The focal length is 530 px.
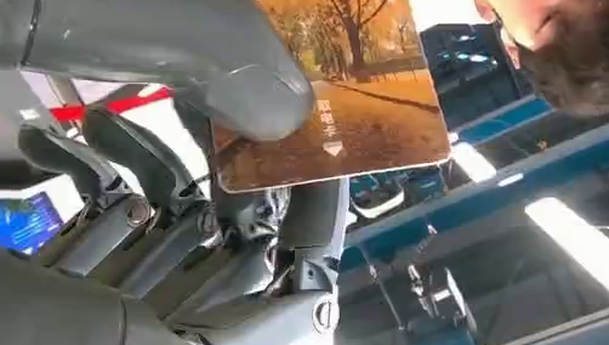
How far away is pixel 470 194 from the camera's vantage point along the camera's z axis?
4.390 metres

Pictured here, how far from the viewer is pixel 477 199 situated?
439.3 centimetres

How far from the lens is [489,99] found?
5478 mm

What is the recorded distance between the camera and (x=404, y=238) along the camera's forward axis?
4445 millimetres

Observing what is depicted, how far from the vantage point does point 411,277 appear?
89.94 inches

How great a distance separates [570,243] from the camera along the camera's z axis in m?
3.074
